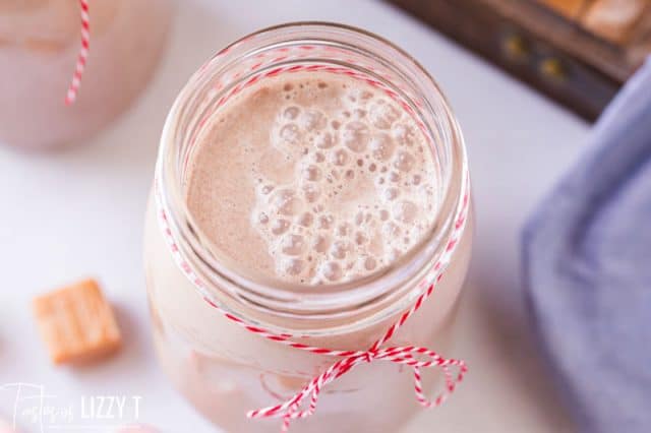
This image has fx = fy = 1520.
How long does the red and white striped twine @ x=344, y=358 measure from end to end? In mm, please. 100 millimeters
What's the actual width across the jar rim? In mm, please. 72 millimeters
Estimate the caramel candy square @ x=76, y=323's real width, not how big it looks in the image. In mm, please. 25 millimeters
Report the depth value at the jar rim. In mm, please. 343 millimeters
